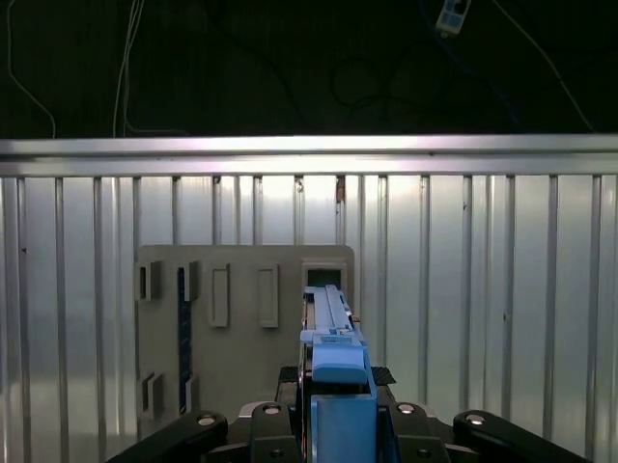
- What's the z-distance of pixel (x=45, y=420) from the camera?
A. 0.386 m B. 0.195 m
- A
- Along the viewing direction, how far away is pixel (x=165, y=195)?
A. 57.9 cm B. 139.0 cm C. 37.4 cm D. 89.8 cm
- C
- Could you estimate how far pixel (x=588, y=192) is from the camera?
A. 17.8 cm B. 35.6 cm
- B
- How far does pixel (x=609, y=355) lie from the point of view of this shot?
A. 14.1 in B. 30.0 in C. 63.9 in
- A
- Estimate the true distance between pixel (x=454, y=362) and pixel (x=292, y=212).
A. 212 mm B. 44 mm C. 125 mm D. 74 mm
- A
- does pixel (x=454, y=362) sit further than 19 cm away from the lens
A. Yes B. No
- A
